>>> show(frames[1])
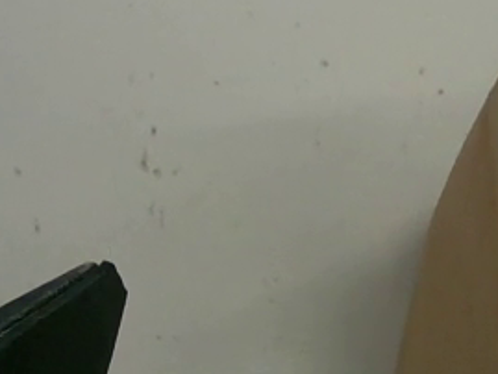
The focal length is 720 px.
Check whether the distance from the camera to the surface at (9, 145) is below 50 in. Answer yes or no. yes
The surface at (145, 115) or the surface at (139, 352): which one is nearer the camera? the surface at (139, 352)
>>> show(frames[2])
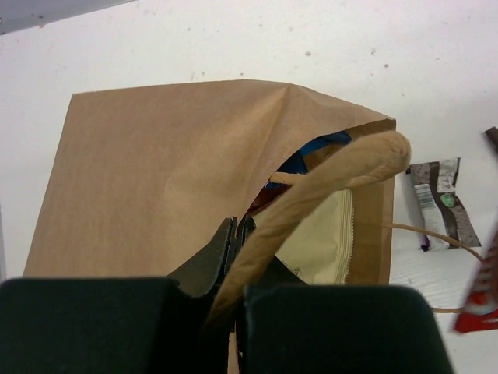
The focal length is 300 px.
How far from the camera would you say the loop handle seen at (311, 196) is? ~3.4 in
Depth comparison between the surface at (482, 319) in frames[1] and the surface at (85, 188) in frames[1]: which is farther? the surface at (85, 188) in frames[1]
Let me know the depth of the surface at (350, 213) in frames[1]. ~23.0 in
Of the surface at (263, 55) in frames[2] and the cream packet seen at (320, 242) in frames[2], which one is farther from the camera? the surface at (263, 55) in frames[2]
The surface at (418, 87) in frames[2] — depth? ~16.1 in
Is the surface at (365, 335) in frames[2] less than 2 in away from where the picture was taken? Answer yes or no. yes
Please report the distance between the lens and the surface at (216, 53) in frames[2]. ~17.2 in
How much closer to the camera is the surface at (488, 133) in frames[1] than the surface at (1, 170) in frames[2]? 3.8 in
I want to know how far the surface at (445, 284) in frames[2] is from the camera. ~14.3 in
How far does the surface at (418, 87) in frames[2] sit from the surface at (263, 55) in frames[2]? ~8.6 in
